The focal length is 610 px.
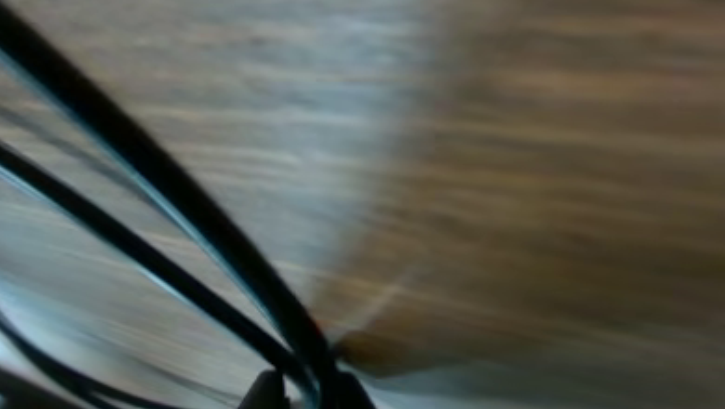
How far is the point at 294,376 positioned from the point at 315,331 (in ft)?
0.06

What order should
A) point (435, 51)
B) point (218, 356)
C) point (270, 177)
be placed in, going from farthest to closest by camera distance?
point (218, 356) > point (270, 177) > point (435, 51)

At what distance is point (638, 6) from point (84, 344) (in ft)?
0.60

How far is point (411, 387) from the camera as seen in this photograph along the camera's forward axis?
0.09 m

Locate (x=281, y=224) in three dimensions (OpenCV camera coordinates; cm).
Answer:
(-0.9, 0.2, 6.4)

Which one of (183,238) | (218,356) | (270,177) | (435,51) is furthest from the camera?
(218,356)

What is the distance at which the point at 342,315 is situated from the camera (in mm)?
78

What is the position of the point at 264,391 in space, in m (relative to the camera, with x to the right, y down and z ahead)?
(-0.013, 0.025, 0.083)

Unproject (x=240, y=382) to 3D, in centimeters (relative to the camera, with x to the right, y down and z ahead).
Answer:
(-2.6, 3.7, 12.6)

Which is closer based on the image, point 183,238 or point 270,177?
point 270,177

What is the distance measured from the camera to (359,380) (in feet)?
0.30

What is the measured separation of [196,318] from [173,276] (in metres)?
0.02

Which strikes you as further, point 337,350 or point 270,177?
point 337,350

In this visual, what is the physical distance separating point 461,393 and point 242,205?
4.0cm

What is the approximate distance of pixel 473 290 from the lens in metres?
0.06

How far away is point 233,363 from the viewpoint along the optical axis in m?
0.12

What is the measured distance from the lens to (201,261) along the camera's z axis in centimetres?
8.3

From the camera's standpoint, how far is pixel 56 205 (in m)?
0.08

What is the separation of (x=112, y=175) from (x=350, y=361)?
4.3 centimetres

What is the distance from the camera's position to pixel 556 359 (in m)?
0.06

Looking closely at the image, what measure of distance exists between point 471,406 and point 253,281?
0.113 feet

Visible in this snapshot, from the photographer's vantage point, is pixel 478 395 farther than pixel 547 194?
Yes

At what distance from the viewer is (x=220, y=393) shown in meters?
0.14
